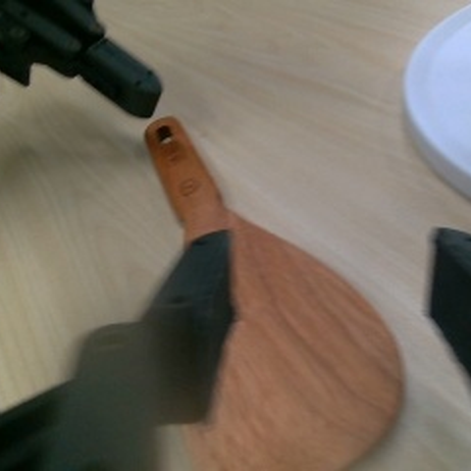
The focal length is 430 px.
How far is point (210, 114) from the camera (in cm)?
27.0
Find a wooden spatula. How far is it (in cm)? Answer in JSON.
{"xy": [311, 391], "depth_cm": 13.6}
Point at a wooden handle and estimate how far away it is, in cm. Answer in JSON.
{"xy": [191, 191], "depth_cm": 21.2}
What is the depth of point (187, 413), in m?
0.075
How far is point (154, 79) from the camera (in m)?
0.224
